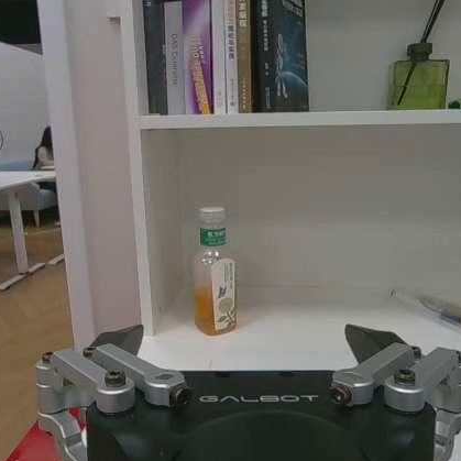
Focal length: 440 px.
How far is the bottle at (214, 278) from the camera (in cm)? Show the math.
Actual size ≈ 20.7 cm
Opposite edges: (212, 207), (216, 334)
Size in the image = √((216 − 212)² + (334 − 207)²) = 127 px
Distance from the camera = focal length × actual size / size in the image = 440 × 20.7 / 127 = 71.7 cm
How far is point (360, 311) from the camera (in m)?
0.782
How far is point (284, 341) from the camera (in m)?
0.682
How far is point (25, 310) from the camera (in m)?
2.712
